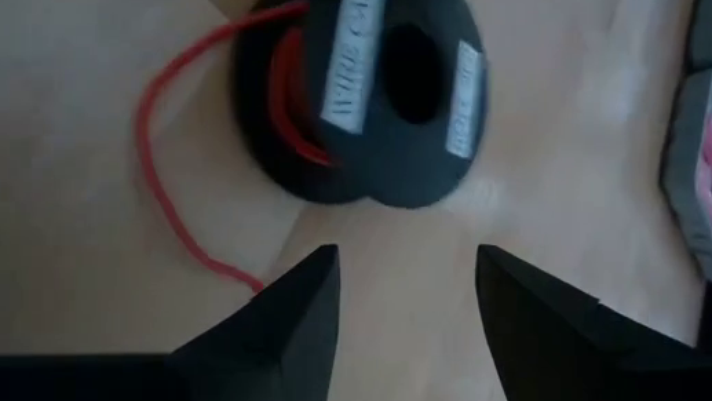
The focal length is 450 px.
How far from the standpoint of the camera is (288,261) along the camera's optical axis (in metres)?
0.129

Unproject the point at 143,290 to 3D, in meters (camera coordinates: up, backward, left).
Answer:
(-0.020, -0.104, 0.048)

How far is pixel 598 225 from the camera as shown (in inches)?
10.74

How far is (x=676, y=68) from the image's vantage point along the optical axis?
0.369 metres

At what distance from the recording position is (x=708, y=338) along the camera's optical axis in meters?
0.443

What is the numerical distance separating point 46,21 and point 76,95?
0.015 m

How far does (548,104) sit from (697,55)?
0.841 feet

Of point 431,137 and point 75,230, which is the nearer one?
point 75,230

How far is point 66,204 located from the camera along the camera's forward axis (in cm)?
9.3

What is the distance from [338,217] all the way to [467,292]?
76 millimetres

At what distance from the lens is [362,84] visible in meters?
0.101

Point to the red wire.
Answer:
(283,88)

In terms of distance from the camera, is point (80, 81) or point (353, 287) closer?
point (80, 81)

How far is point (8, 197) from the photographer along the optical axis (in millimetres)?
87

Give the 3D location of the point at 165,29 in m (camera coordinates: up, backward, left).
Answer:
(0.040, -0.104, 0.044)

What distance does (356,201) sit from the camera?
0.144 metres

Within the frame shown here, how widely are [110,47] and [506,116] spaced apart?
0.159 metres

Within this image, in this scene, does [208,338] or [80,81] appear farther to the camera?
[80,81]
